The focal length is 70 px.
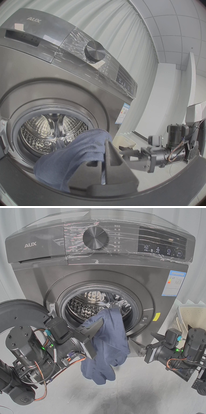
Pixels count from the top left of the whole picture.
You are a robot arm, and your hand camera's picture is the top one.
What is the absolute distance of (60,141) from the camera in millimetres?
452

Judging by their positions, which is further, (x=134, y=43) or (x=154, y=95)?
(x=154, y=95)

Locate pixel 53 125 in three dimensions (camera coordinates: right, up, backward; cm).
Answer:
(-35.7, -16.1, -42.2)

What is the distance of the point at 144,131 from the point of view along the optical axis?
1997mm

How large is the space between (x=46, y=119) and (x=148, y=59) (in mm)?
2303

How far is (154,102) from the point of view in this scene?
1.987 meters

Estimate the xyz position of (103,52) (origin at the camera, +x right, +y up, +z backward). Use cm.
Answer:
(0.1, 14.2, -17.0)

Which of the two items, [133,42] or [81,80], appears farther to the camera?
[133,42]

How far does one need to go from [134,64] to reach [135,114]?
127.8cm

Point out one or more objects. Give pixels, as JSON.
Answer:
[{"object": "garment", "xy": [72, 158]}]

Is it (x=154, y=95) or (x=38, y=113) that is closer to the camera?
(x=38, y=113)

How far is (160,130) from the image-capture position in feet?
5.532

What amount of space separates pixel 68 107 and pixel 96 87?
100mm

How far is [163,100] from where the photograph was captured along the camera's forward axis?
179.1 centimetres

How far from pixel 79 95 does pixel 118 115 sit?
209mm

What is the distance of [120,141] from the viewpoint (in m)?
0.880

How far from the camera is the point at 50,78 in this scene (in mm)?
132

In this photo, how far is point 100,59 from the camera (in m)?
0.167
